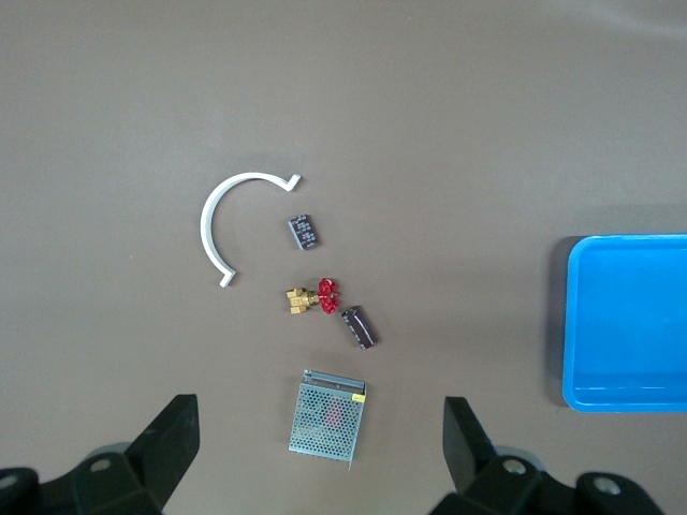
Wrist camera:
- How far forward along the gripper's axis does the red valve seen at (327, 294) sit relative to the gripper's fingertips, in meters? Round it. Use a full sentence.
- Along where the gripper points, the separation between its tips and the red valve seen at (327, 294) is 0.43 m.
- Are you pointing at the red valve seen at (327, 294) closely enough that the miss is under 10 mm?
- no
